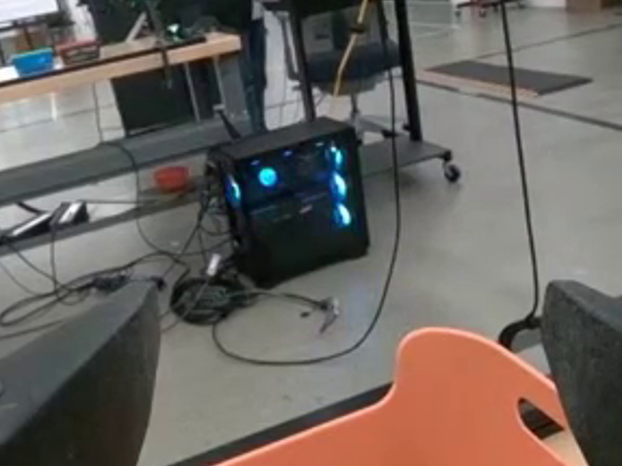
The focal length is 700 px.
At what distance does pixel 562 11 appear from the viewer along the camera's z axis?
495.4 cm

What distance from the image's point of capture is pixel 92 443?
0.08 meters

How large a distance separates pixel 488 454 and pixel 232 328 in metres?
1.61

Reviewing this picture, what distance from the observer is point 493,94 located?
356.0 centimetres

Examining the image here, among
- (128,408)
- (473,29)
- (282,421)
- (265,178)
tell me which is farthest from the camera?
(473,29)

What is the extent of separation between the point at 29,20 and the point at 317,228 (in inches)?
51.86

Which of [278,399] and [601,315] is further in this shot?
[278,399]

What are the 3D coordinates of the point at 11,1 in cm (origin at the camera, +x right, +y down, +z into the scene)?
(-106.6, -82.4, 239.5)

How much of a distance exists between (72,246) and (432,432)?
2.34 m

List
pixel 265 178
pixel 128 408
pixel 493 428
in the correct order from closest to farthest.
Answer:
pixel 128 408
pixel 493 428
pixel 265 178

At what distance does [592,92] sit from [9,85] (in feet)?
8.75

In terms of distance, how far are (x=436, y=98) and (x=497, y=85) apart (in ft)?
1.05

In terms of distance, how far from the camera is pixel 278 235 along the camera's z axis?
203.2cm

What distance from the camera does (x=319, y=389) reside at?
5.261ft

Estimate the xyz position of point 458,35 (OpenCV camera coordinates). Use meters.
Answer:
(0.972, -1.311, 4.611)

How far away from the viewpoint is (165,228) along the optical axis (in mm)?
2502

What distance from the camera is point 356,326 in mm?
1811

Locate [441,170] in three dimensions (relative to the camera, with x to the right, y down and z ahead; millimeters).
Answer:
(496, -245, 2713)

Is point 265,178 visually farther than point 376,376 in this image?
Yes

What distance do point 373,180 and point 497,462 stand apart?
239.8cm

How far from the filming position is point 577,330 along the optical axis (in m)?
0.10

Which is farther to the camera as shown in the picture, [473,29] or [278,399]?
[473,29]

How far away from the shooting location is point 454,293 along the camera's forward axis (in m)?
1.89
